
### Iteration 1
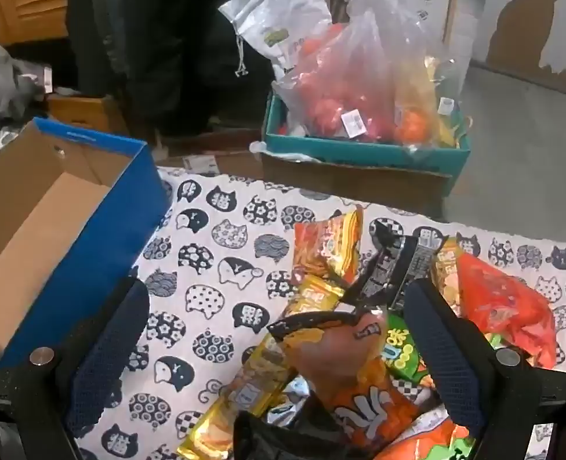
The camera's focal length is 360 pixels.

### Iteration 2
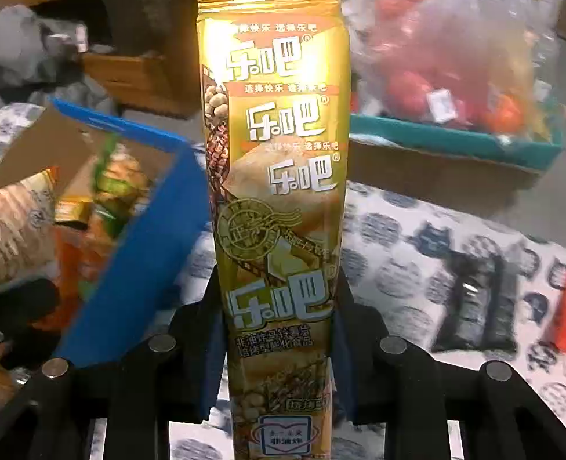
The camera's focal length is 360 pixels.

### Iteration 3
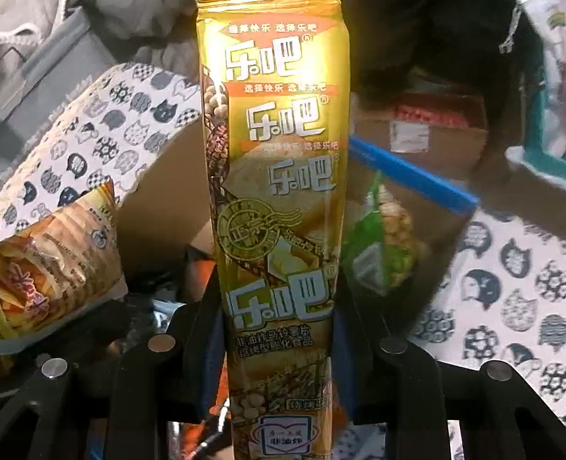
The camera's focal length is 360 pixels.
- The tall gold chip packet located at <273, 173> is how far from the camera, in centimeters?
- 8.9 cm
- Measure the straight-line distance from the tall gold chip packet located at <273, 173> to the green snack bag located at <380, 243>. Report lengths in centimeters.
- 13.6 cm
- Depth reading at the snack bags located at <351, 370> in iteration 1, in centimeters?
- 25.9 cm
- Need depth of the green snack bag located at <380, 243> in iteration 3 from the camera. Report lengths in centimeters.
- 20.9 cm
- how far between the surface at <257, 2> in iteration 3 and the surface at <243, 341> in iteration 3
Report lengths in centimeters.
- 9.6 cm
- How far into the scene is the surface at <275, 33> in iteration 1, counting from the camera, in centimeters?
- 55.3 cm
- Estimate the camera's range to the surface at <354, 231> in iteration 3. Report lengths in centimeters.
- 22.0 cm
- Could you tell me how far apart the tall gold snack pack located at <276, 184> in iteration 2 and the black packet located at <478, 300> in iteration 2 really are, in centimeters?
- 26.3 cm
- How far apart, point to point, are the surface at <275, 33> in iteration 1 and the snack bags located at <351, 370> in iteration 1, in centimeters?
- 54.0 cm
